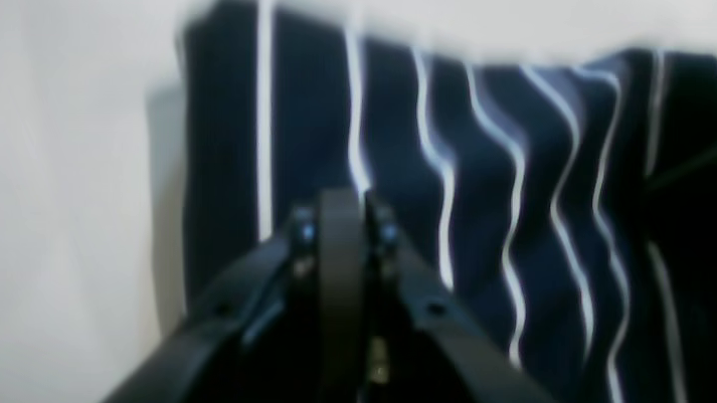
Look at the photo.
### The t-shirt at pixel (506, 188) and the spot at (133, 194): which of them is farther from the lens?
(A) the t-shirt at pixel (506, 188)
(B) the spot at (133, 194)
A

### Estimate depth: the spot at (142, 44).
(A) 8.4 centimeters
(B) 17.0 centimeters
B

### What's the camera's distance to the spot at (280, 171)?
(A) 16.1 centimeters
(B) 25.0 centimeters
A

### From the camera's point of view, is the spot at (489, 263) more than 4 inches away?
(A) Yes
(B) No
A

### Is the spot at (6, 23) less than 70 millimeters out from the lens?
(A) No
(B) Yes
A

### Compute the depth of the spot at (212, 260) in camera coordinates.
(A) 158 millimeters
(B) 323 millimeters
A

